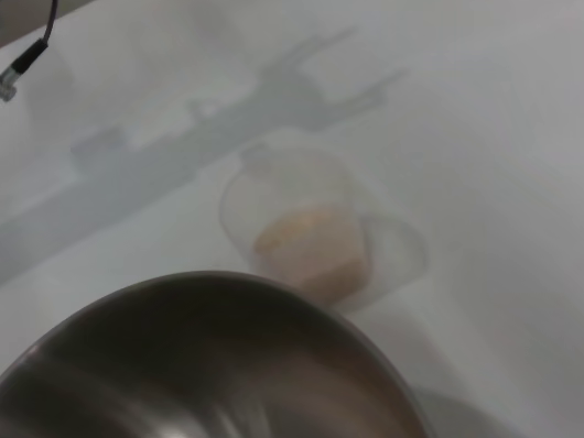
Guess how far the surface at (x=155, y=274) is from the lens.
A: 1.56 m
B: 0.81 m
C: 0.42 m
D: 0.22 m
C
What is the true 3D distance from the surface at (x=402, y=131) to the surface at (x=29, y=130)?
A: 0.31 m
B: 0.16 m
A
Range to the rice @ (x=310, y=250)?
A: 0.08 m
B: 0.35 m
C: 0.70 m
D: 0.17 m
B
